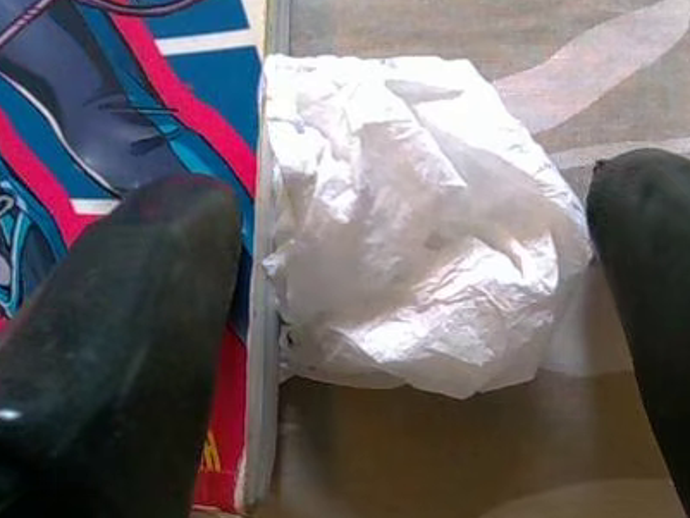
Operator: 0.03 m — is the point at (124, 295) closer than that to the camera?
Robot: No
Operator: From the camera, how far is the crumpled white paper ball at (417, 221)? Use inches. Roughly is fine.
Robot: Around 4 in
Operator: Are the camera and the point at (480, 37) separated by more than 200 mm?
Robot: No
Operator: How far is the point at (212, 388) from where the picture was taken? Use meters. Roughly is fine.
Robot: Around 0.09 m
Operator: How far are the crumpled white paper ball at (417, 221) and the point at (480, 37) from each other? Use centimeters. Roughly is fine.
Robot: Around 4 cm
